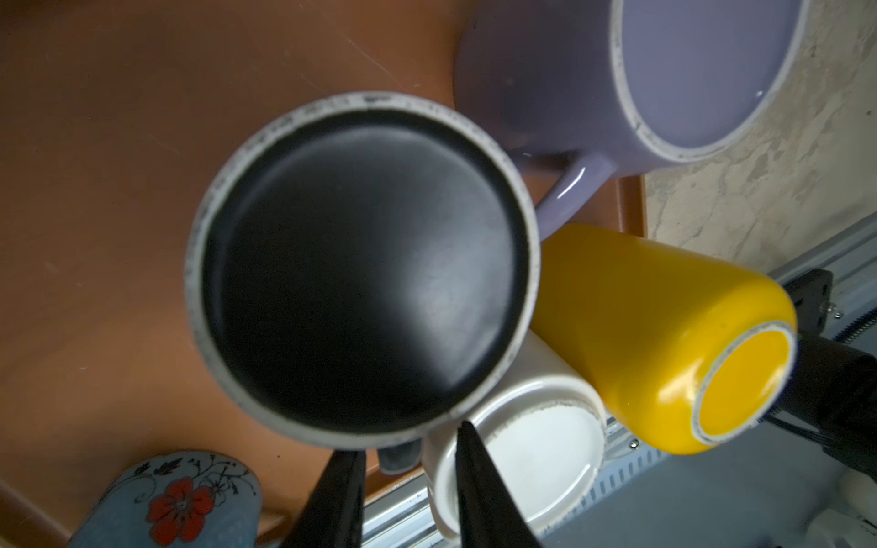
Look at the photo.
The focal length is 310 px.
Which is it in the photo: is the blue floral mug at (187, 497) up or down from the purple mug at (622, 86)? down
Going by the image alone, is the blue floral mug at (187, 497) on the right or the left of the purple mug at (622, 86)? left
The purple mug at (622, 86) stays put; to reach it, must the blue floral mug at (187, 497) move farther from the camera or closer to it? closer
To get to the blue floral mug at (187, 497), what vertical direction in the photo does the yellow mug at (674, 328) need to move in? down
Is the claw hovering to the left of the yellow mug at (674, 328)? yes
